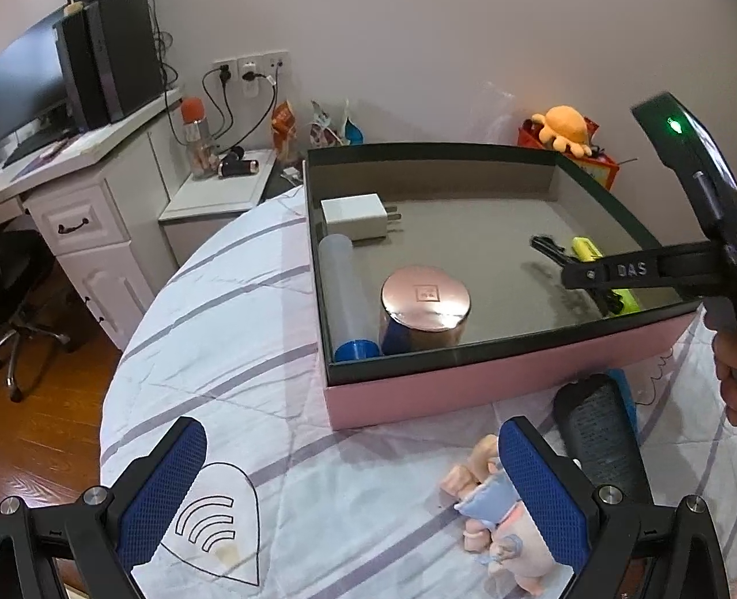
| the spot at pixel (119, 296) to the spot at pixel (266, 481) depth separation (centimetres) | 67.8 |
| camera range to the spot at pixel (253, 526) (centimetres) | 13.8 |
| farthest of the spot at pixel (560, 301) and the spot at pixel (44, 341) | spot at pixel (44, 341) |
